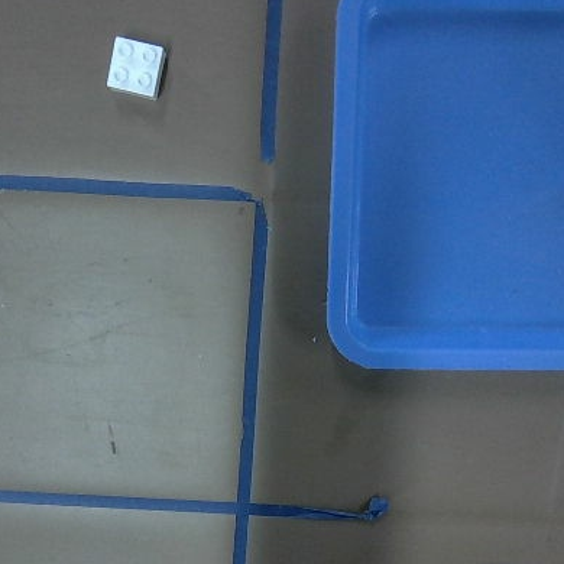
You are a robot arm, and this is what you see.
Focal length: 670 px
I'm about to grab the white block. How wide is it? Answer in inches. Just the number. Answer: 1.4
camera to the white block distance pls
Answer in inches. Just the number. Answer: 17.7
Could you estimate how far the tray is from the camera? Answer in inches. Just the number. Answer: 18.4
